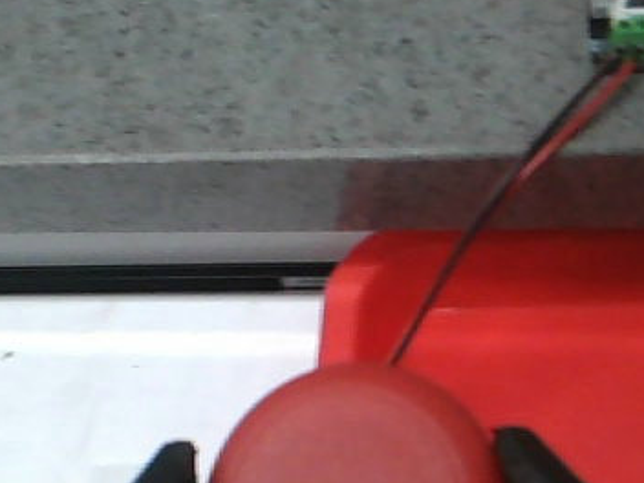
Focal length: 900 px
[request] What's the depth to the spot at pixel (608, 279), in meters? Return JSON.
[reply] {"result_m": 0.304}
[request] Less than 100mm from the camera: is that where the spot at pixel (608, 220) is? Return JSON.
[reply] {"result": false}
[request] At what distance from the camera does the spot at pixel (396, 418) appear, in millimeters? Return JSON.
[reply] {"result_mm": 102}
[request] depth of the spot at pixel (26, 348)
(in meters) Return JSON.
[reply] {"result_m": 0.358}
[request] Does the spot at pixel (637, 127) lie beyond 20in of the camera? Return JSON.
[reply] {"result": false}
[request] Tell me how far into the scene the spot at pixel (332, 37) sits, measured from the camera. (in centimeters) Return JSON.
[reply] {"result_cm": 28.7}
